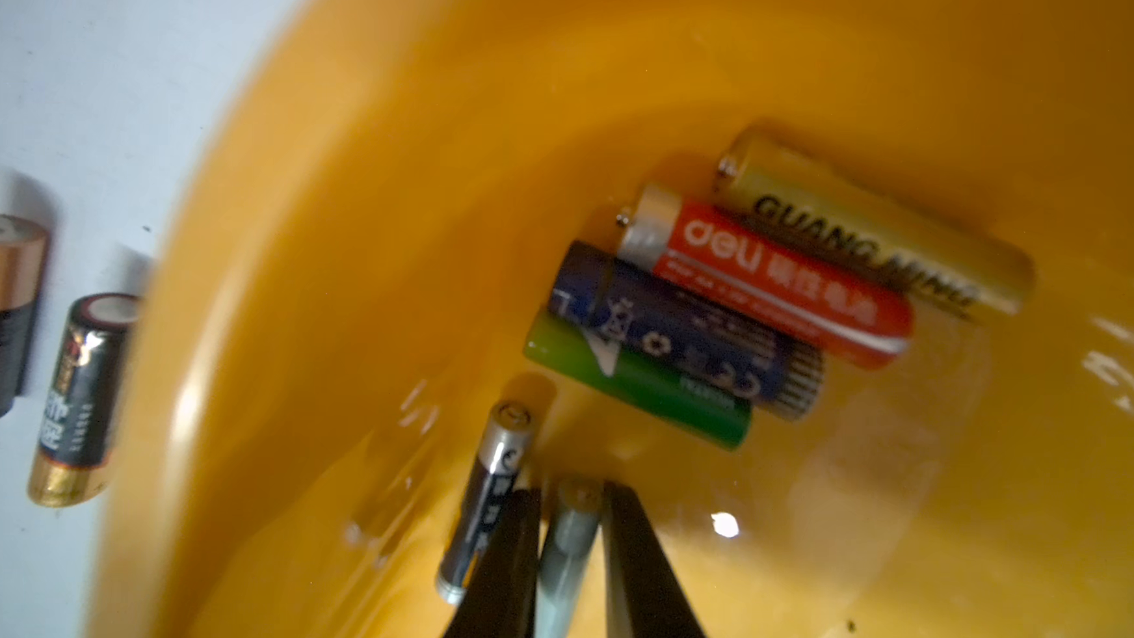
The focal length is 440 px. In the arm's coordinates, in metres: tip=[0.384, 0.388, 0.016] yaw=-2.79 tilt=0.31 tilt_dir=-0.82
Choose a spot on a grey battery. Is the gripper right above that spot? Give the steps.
Grey battery: pixel (566, 543)
Where the gripper would land: (565, 512)
Gap right in the picture ≈ 0.001 m
Gap up in the picture ≈ -0.003 m
Picture right, in the arm's axes = (cos(yaw), sin(yaw)) = (cos(-2.79), sin(-2.79)) = (-0.939, -0.344)
Picture up, in the arm's axes = (-sin(yaw), cos(yaw)) = (0.344, -0.939)
Move = gap right · picture right + gap up · picture up = 0.001 · (-0.939, -0.344) + (-0.003) · (0.344, -0.939) = (-0.002, 0.002) m
Goal = tip + move = (0.384, 0.388) + (-0.002, 0.002) = (0.382, 0.390) m
Length of the move = √((-0.002)² + 0.002²) = 0.003 m
Lined up (within 0.02 m)? 0.003 < 0.02, so yes
